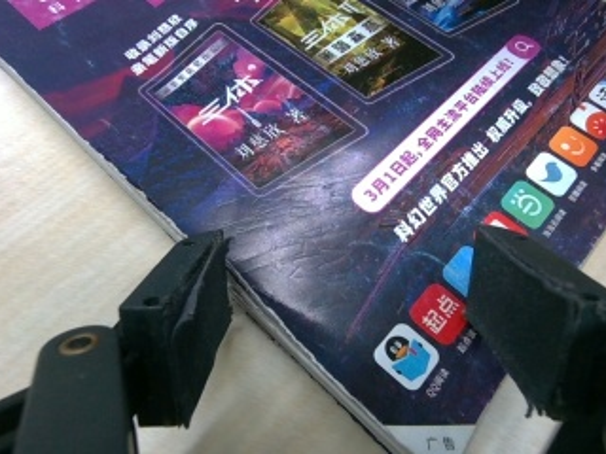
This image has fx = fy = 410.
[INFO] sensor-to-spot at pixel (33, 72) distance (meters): 0.134
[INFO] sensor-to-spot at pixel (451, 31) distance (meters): 0.150
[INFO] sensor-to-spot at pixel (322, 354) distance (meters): 0.097
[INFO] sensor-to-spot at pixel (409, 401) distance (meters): 0.092
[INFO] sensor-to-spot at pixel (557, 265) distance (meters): 0.070
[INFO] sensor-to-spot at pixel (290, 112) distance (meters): 0.130
